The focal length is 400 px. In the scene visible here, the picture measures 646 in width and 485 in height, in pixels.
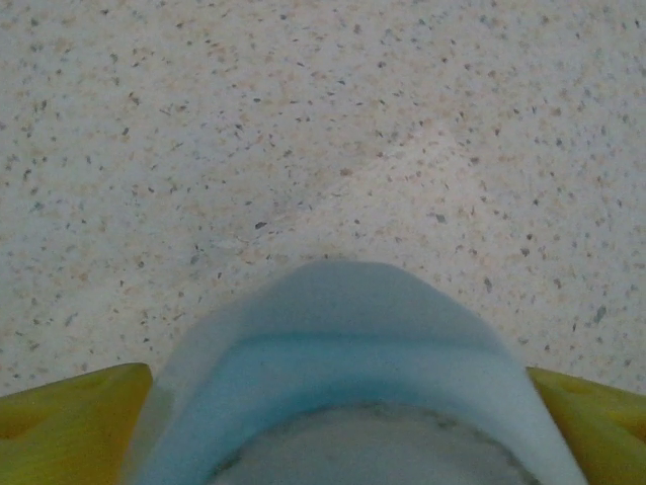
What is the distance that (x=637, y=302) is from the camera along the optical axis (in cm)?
15.6

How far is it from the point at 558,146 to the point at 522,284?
5.9 cm

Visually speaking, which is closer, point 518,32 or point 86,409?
point 86,409

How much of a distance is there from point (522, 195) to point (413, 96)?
0.060 metres

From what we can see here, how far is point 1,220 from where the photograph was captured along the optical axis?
15.3 cm

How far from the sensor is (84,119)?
0.515 feet

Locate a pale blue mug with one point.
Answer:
(353,374)

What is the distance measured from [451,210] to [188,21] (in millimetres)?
133

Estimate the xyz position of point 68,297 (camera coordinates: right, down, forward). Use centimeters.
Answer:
(-9.8, 2.1, 15.1)

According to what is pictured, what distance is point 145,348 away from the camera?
0.150 metres

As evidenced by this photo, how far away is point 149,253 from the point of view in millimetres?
153

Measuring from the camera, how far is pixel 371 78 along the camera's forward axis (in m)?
0.161

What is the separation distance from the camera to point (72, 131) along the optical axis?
0.157 m

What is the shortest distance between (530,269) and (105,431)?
151mm

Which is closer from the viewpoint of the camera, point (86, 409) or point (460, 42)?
point (86, 409)

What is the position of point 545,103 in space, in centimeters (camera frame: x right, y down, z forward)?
(9.2, -5.8, 16.2)

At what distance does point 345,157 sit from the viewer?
15.8cm
